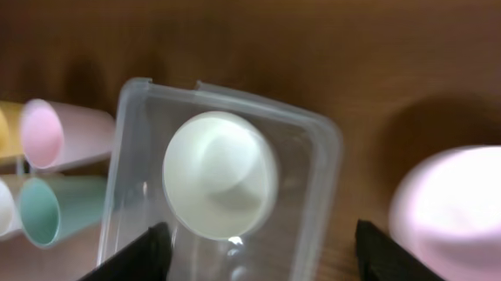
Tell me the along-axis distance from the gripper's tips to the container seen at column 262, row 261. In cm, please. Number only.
15.5
